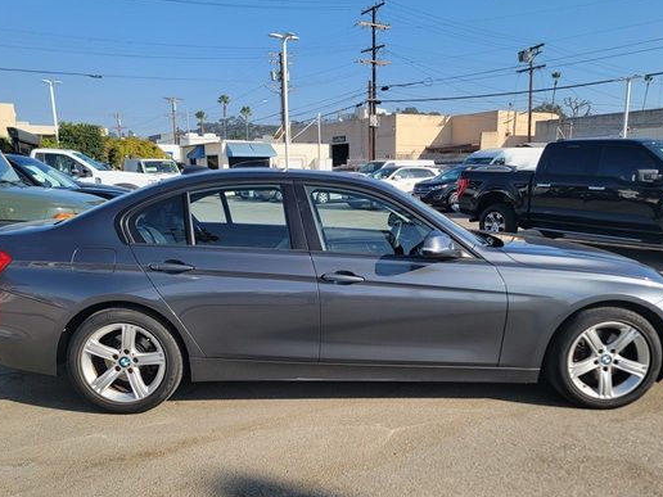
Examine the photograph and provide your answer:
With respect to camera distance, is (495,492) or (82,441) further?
(82,441)

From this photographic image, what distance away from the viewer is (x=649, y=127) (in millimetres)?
47701

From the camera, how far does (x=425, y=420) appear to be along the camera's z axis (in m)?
3.61

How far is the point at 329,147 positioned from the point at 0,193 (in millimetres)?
67321

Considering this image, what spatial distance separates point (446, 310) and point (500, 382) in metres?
0.65

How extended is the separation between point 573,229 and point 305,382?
23.0ft

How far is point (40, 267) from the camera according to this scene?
3.70 metres

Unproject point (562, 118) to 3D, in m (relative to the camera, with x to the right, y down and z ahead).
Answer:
(23.75, -13.32, 59.88)

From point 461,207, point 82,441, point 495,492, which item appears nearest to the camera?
point 495,492

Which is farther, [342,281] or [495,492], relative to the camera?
[342,281]

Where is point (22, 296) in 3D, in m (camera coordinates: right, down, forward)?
(-1.99, 0.31, 3.69)

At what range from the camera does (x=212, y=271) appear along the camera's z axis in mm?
3652

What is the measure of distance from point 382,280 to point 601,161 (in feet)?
23.6

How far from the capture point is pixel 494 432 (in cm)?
345

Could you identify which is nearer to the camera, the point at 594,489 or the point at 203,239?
the point at 594,489

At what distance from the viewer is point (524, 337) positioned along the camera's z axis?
11.9 feet

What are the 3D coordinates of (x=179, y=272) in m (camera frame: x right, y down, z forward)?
(-0.97, 0.16, 3.65)

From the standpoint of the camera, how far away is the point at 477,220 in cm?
1126

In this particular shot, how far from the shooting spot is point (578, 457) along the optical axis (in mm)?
3147

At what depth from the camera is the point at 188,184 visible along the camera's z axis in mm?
3867

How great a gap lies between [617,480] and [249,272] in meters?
2.36

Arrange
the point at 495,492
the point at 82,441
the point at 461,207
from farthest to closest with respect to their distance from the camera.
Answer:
the point at 461,207 > the point at 82,441 > the point at 495,492

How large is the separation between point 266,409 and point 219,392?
48cm
